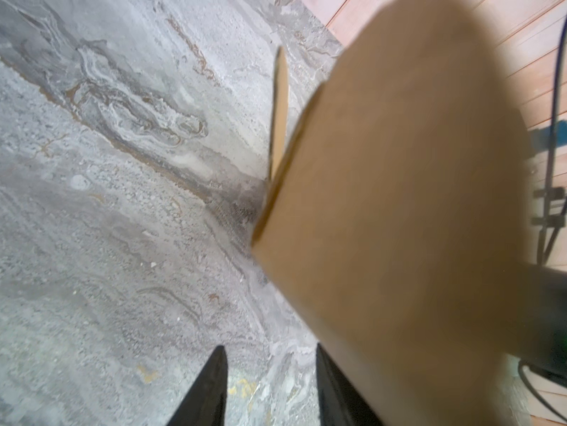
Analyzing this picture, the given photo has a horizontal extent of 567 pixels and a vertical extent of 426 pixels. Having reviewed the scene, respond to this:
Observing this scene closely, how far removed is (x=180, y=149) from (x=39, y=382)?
0.166m

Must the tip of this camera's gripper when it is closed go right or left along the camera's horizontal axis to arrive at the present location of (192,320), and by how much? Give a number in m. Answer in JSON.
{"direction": "left", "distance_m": 0.064}

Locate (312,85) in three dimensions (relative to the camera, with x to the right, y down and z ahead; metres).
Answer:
(0.039, -0.164, 0.339)

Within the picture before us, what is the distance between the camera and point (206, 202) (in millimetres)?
205

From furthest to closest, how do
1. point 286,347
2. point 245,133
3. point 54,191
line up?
1. point 245,133
2. point 286,347
3. point 54,191

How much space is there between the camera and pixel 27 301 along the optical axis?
0.127 m

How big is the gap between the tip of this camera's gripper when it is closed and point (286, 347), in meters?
0.138

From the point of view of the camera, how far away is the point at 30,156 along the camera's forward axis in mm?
144

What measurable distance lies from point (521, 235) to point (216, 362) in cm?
9.7

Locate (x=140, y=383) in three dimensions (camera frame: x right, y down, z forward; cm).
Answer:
(-9.3, 10.3, 14.8)

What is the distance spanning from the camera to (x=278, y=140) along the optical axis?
272 millimetres

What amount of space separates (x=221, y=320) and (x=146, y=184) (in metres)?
0.116

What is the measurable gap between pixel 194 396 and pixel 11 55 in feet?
0.754

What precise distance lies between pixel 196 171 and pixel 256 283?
0.107m

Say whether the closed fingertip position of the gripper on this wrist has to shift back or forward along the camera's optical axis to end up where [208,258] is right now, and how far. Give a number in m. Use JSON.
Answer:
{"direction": "forward", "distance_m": 0.102}

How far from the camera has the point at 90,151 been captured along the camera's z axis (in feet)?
0.538

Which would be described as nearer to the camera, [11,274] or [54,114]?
[11,274]

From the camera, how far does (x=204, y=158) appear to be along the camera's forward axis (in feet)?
0.704

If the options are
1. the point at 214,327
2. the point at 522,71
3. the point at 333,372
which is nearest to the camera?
the point at 333,372

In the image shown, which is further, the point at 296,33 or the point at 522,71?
the point at 522,71

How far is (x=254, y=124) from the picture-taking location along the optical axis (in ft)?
0.853

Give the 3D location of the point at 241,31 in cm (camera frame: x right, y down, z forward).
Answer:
(-5.0, -19.8, 28.4)

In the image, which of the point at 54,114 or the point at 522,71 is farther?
the point at 522,71

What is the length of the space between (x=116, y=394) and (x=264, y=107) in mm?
268

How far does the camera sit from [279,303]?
8.76 inches

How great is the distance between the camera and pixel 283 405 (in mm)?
200

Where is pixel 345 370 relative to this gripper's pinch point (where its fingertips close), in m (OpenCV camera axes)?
(0.026, -0.004, -0.013)
